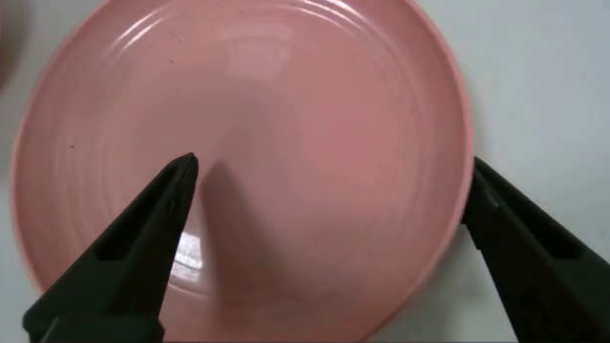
### Which one is more distant from the lens: the pink plate at <282, 102> or the spot at pixel <504, 234>?
1: the pink plate at <282, 102>
2: the spot at pixel <504, 234>
1

### Which one is more distant from the lens: the spot at pixel <428, 179> or the spot at pixel <578, 260>?
1: the spot at pixel <428, 179>
2: the spot at pixel <578, 260>
1

### Which one is more distant from the lens: the spot at pixel <434, 121> or the spot at pixel <77, 20>?
1: the spot at pixel <77, 20>
2: the spot at pixel <434, 121>
1

### Would the spot at pixel <597, 130> be more than 5 centimetres from the camera in this shot?
1: No
2: Yes
2

### Find the distance between the spot at pixel <458, 75> and the camera.
1: 48.5 centimetres
2: 100.8 centimetres
3: 23.4 centimetres
4: 11.3 centimetres
4

